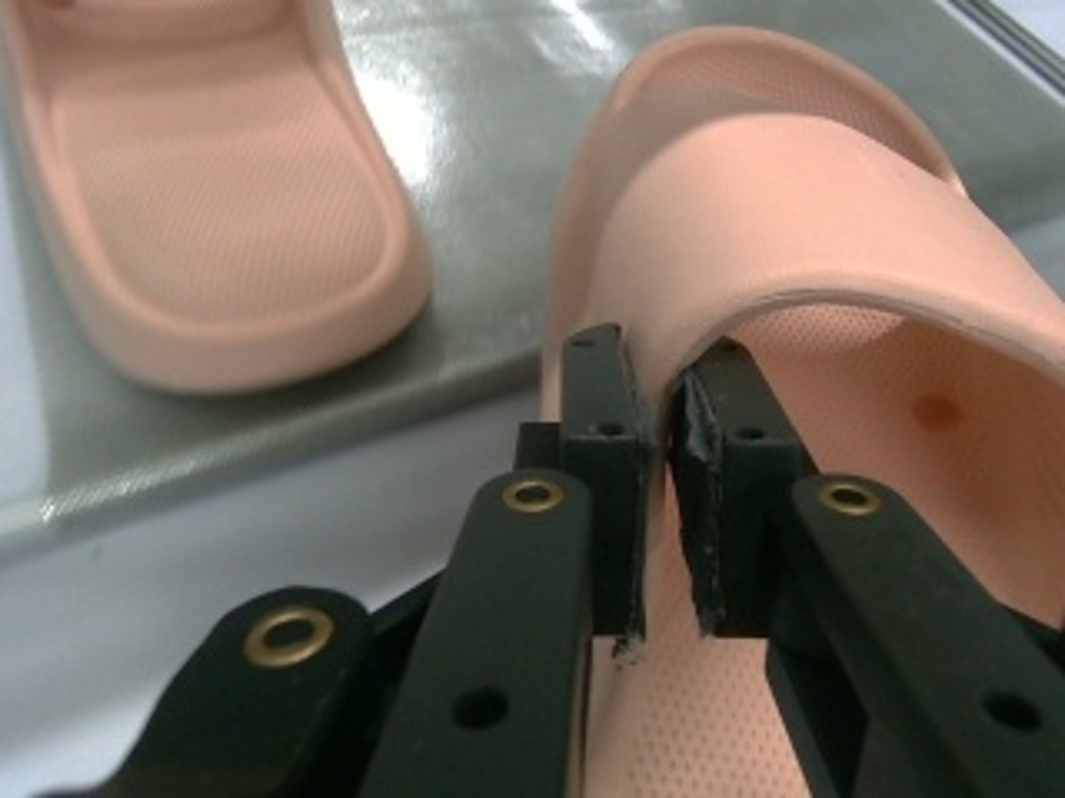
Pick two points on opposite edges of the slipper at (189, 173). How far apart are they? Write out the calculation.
Physical span ≈ 8.7 cm
Opposite edges: (41, 223), (363, 116)
Span in the image = √((363 − 41)² + (223 − 116)²) = 339 px
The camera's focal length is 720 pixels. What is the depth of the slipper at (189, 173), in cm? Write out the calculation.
Distance = focal length × physical span ÷ span in the image = 720 × 8.7 ÷ 339 = 18.5 cm
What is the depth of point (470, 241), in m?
0.229
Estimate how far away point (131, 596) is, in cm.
15.5
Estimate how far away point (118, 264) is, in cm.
16.7
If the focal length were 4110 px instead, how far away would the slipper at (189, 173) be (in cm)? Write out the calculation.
Distance = focal length × physical span ÷ span in the image = 4110 × 8.7 ÷ 339 = 105.5 cm
